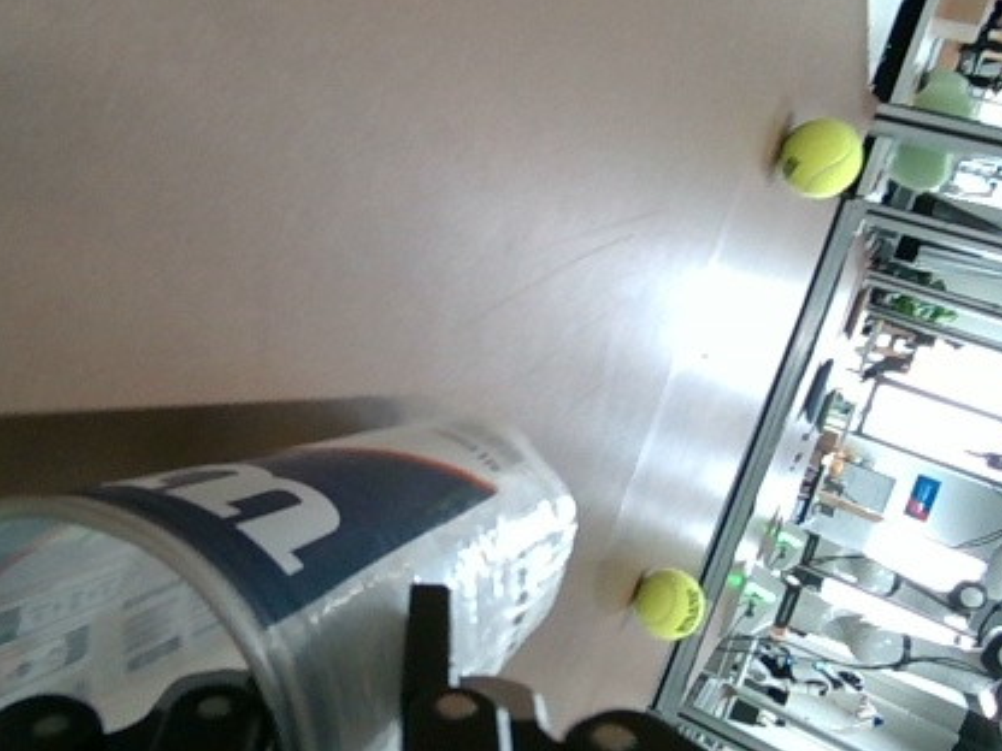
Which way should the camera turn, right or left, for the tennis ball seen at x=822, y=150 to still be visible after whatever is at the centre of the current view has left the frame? right
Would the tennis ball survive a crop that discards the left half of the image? yes
